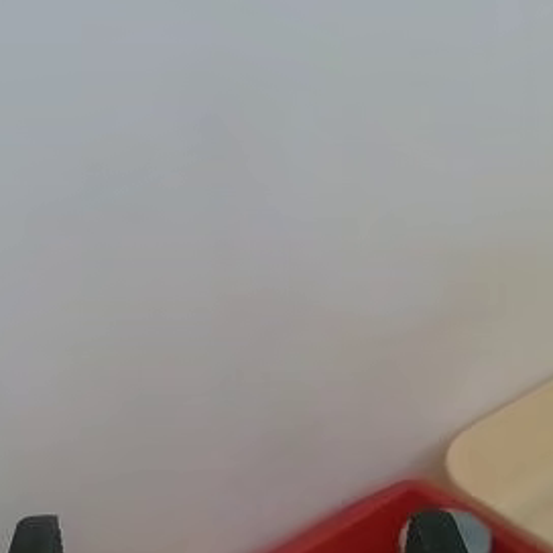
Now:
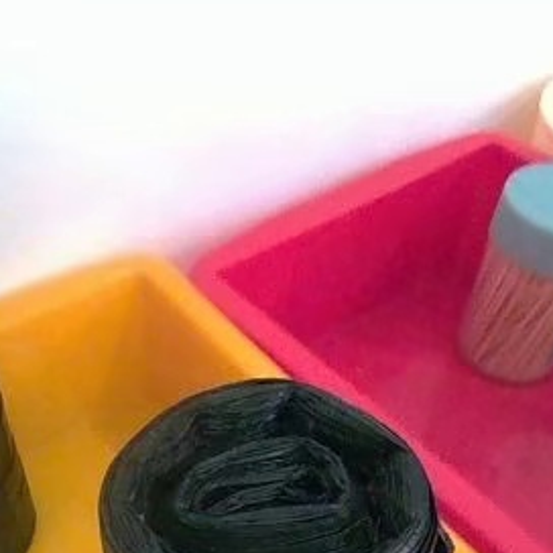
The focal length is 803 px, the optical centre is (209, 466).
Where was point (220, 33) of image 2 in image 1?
[192, 475]
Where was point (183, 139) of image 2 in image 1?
[179, 533]
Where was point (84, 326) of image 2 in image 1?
out of view
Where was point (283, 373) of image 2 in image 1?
out of view
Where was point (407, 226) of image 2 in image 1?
out of view
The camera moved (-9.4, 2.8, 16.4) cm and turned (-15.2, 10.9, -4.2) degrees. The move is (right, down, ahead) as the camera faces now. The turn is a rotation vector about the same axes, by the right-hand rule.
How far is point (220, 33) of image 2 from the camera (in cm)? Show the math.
Same point in image 1: (192, 475)
Lens distortion: small
With the camera's turn undone = (192, 475) rotated by (15.2, -10.9, 4.2) degrees = (40, 247)
Shift in y = 247 - 33 = 214 px
Pixels from centre = 247 - 466 = -219 px
Depth = (focal length * move down - pixels from centre * move ahead) / shift = (803 * 2.8 - (-219) * 16.4) / 214 = (2248.4 - (-3591.6)) / 214 = 5840 / 214 = 27.3 cm
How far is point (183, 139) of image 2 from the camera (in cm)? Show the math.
Same point in image 1: (179, 533)
Lens distortion: small
With the camera's turn undone = (179, 533) rotated by (15.2, -10.9, 4.2) degrees = (24, 308)
Shift in y = 308 - 139 = 169 px
Pixels from centre = 308 - 466 = -158 px
Depth = (focal length * move down - pixels from centre * move ahead) / shift = (803 * 2.8 - (-158) * 16.4) / 169 = (2248.4 - (-2591.2)) / 169 = 4839.6 / 169 = 28.6 cm
